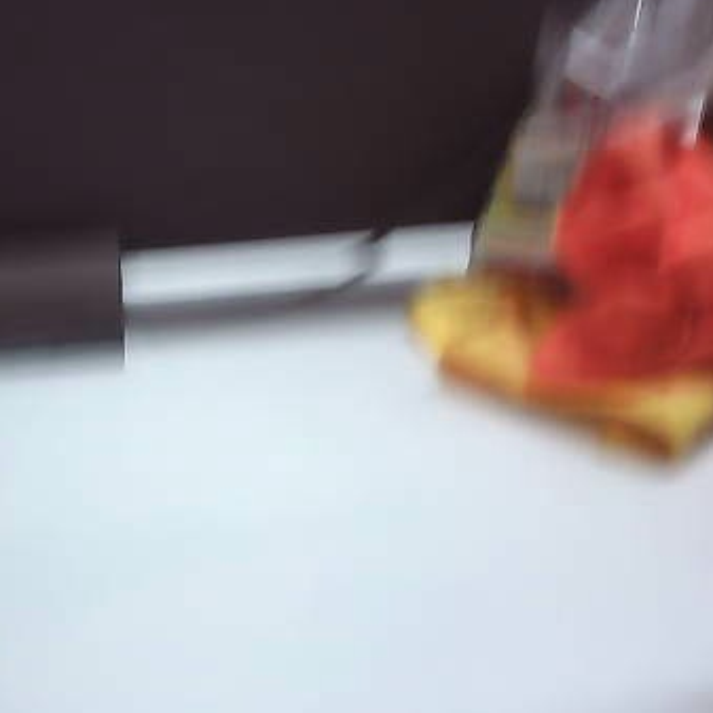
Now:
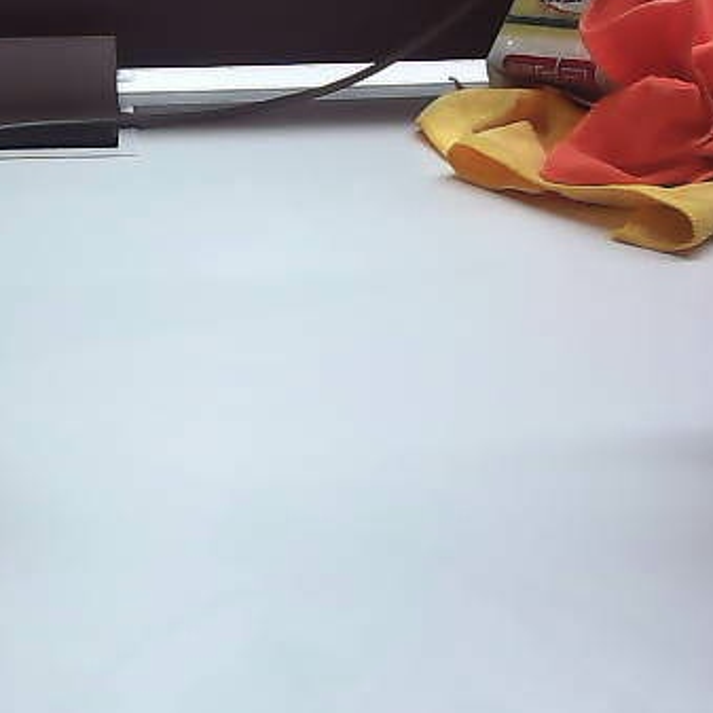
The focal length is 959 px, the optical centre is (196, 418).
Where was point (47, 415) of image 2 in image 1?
[58, 694]
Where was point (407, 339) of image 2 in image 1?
[406, 582]
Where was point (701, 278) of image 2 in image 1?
[689, 495]
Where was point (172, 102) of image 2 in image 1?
[170, 303]
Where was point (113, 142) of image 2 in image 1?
[120, 351]
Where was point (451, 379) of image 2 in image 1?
[451, 631]
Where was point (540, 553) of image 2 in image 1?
out of view
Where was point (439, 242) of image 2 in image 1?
[432, 460]
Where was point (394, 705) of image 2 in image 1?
out of view
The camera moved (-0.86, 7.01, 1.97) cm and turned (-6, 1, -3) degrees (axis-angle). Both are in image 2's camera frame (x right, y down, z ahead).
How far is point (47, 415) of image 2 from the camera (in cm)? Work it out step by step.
Match in image 1: (58, 694)
Lens distortion: small
Corrected for the turn = (58, 694) rotated by (6, -1, 3) degrees = (33, 581)
Parallax in y = 581 − 415 = 166 px
Pixels from centre = 581 − 418 = 163 px
Depth = (focal length × move down − pixels from centre × move ahead) ÷ parallax = (959 × 7.01 − 163 × 1.97) ÷ 166 = (6722.59 − 321.11) ÷ 166 = 6401.48 ÷ 166 = 38.6 cm
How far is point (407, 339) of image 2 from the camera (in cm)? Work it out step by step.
Match in image 1: (406, 582)
Lens distortion: small
Corrected for the turn = (406, 582) rotated by (6, -1, 3) degrees = (380, 490)
Parallax in y = 490 − 339 = 151 px
Pixels from centre = 490 − 418 = 72 px
Depth = (focal length × move down − pixels from centre × move ahead) ÷ parallax = (959 × 7.01 − 72 × 1.97) ÷ 151 = (6722.59 − 141.84) ÷ 151 = 6580.75 ÷ 151 = 43.6 cm
